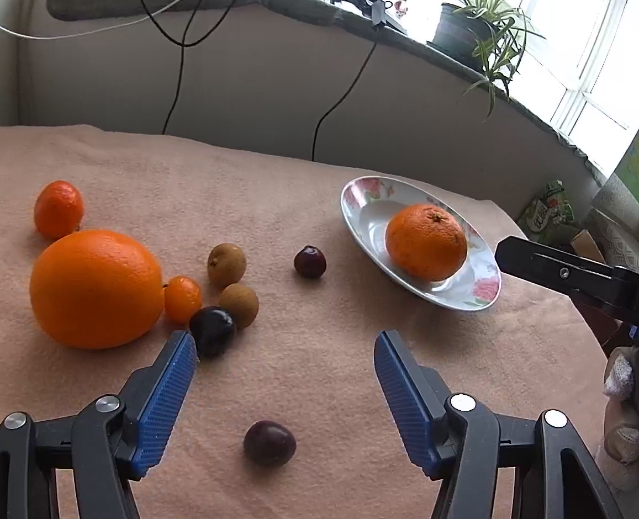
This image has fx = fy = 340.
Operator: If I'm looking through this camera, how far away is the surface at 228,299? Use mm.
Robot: 195 millimeters.
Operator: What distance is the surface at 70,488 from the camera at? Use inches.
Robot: 4 inches.
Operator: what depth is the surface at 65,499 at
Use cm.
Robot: 9 centimeters.
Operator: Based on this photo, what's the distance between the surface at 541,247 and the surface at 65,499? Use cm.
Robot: 25 centimeters.
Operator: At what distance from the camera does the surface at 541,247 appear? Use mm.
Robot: 141 millimeters.
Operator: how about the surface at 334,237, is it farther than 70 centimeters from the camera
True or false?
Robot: False.
